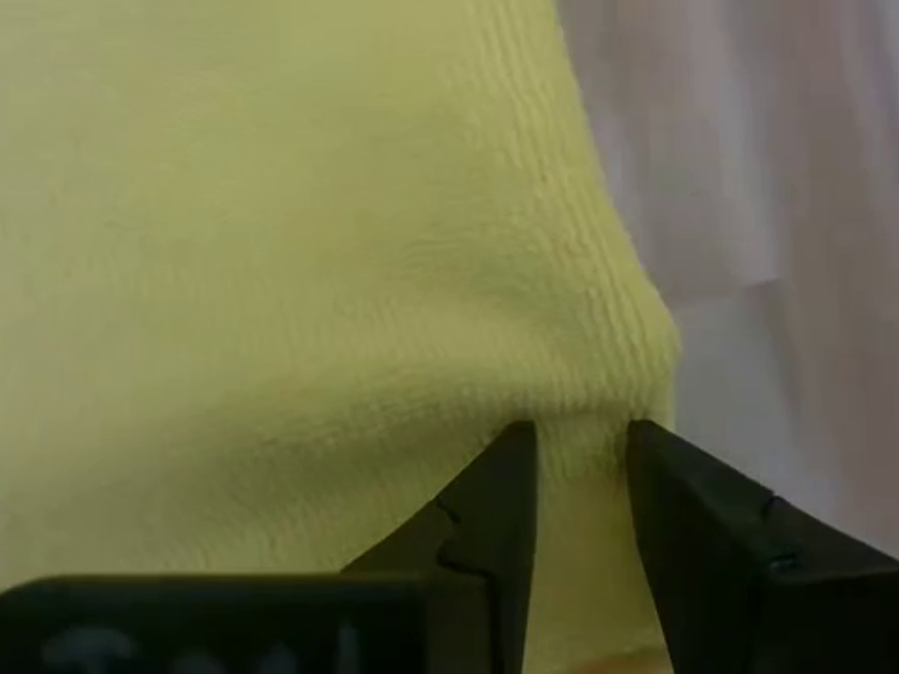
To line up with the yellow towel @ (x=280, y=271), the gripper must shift left.
